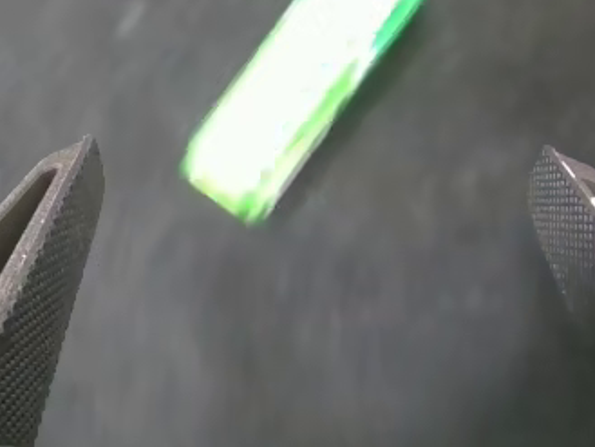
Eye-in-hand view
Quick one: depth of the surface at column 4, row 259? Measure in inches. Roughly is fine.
4 in
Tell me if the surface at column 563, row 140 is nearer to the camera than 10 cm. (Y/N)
N
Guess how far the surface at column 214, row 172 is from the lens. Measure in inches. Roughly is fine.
7 in
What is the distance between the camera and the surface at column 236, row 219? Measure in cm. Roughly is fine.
19 cm
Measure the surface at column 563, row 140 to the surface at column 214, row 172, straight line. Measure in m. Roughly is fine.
0.11 m
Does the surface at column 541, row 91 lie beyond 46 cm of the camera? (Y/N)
N
